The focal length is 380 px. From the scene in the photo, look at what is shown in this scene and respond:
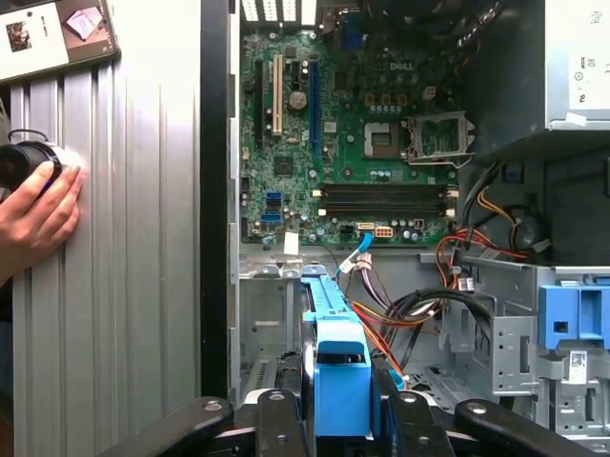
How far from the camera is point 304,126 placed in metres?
0.422

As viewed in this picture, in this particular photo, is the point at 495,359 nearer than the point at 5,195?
Yes

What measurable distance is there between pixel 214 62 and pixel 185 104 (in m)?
0.191

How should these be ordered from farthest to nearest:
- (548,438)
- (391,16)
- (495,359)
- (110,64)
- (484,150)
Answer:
1. (110,64)
2. (484,150)
3. (391,16)
4. (495,359)
5. (548,438)

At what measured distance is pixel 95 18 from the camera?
423mm

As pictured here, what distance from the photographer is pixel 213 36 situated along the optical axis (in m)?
0.263

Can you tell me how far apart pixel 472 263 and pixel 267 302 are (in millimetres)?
227

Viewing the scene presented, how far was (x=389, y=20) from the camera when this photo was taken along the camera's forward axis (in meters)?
0.360

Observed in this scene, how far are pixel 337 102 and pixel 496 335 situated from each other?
0.286 meters

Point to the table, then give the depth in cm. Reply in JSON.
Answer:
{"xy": [123, 237], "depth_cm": 43.8}

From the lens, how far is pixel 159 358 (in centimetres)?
43.8

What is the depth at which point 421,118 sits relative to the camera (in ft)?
1.360

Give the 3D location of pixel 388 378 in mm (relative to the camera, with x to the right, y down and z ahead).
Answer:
(29, 51, 131)

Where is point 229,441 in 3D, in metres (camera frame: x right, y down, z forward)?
(-0.020, 0.055, 0.099)

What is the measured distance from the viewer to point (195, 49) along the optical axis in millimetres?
437

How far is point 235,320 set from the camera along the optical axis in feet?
0.901

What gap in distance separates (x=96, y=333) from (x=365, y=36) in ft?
1.503

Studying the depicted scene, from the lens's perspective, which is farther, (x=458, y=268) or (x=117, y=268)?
(x=117, y=268)
